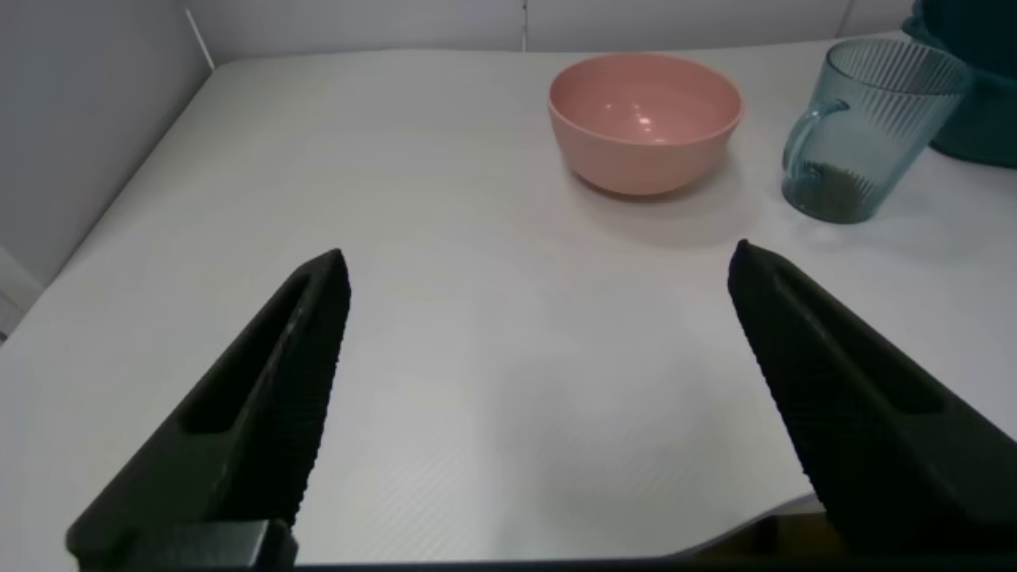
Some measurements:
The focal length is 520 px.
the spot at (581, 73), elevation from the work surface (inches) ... 2.7
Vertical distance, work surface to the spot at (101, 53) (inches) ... 3.4
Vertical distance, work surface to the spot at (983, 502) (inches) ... 7.4
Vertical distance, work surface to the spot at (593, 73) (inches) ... 2.5
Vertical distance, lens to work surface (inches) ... 9.9
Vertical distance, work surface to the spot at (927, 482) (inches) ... 7.3
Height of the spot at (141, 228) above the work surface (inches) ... 0.0
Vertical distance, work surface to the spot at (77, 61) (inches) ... 3.7
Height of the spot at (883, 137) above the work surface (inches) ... 3.1
